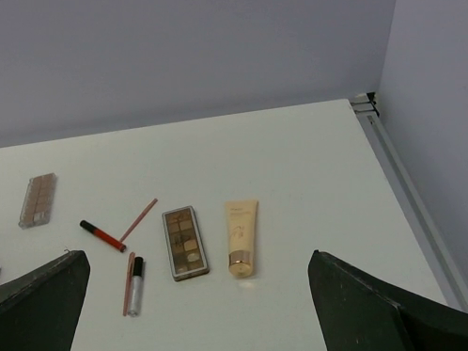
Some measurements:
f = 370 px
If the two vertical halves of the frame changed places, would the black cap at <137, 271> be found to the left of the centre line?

no

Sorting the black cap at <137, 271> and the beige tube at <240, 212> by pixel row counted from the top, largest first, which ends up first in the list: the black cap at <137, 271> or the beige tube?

the black cap

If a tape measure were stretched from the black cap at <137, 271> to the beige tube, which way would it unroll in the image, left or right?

right

